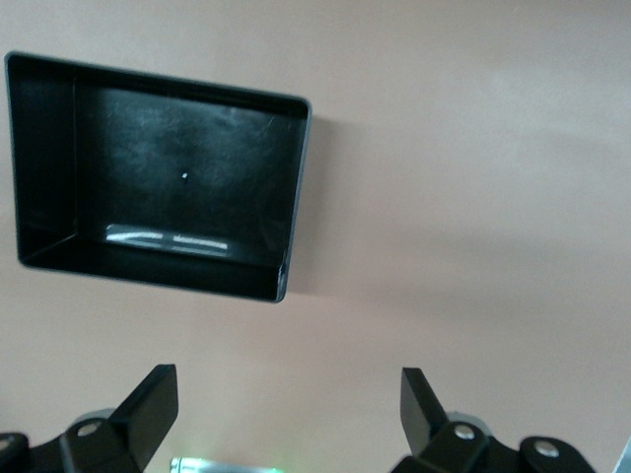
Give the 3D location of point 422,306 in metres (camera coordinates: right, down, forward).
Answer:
(0.156, 0.103, 0.569)

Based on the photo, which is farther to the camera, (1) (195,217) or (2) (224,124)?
(1) (195,217)

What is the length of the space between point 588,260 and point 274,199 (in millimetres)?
464

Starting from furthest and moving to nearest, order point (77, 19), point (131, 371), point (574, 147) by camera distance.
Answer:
point (131, 371) > point (574, 147) > point (77, 19)

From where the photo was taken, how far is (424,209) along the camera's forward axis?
0.532 meters

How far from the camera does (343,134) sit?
50.7cm

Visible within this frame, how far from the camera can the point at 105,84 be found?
477 millimetres

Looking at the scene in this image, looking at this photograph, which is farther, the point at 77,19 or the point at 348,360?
the point at 348,360

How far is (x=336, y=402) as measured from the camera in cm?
61.0

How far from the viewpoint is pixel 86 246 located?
1.689 feet

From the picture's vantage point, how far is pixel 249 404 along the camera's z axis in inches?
23.98

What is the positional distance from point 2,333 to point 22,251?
0.223 metres

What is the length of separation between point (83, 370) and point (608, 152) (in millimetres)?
833

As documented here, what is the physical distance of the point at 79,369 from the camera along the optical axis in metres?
0.590

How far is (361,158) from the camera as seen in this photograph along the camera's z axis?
0.515 meters

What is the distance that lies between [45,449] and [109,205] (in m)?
0.480

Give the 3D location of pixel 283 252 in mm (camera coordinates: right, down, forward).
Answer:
(-49, 21, 543)

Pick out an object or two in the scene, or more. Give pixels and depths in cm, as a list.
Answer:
- box [185,177]: 51.7 cm
